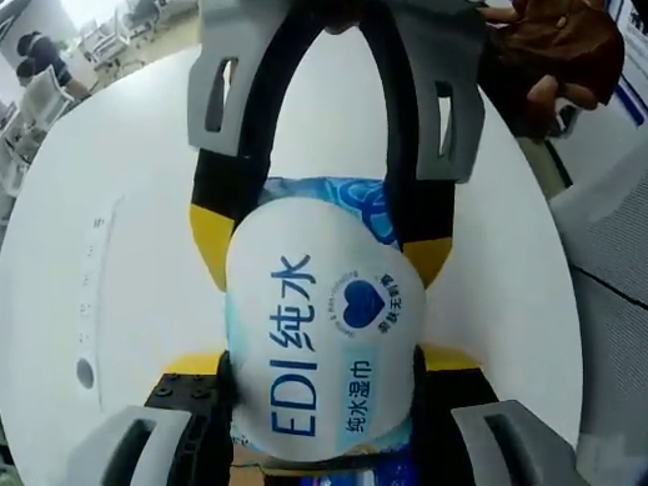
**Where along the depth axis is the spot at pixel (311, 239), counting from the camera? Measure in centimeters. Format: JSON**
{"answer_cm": 9.3}

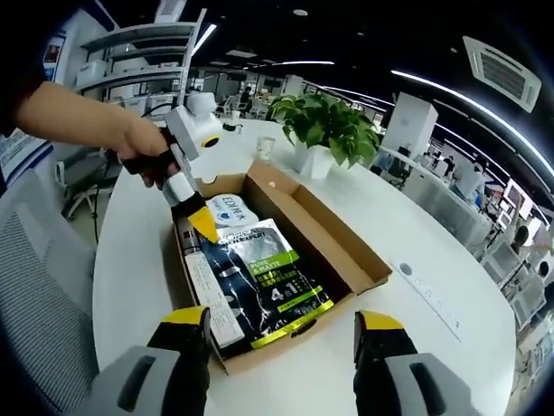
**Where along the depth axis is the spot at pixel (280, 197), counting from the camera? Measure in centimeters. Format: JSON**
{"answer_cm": 39.3}

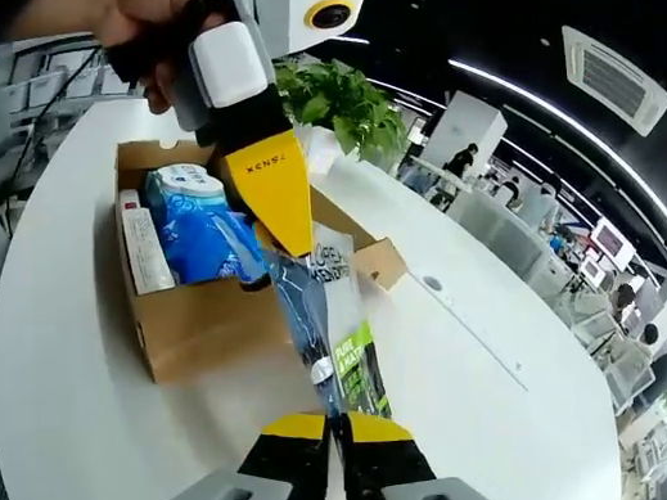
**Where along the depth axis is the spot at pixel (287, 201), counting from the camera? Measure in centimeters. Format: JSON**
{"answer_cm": 9.3}

